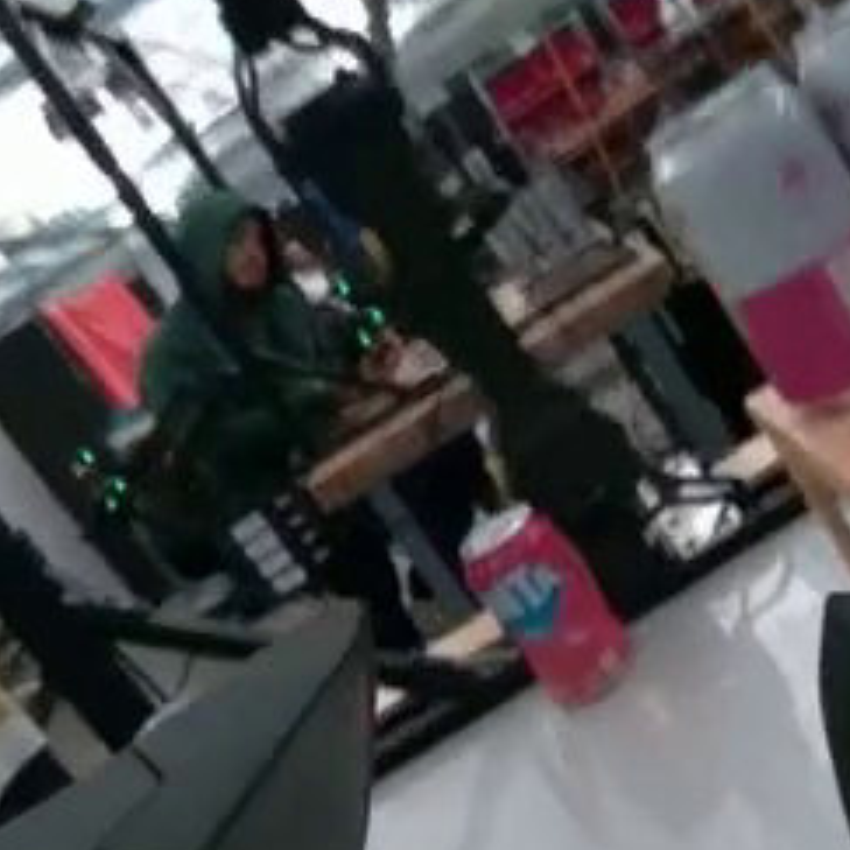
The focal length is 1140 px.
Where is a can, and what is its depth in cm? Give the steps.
Pixel: (533, 582)
Endpoints: (487, 518), (610, 688)
Span in the image = sqrt((610 - 487)^2 + (688 - 518)^2) = 210 px
True span ≈ 13.8 cm
Depth = focal length * true span / span in the image = 1140 * 13.8 / 210 = 74.9 cm
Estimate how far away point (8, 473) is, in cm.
451.0
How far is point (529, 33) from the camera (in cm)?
450.0
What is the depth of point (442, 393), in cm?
223.2
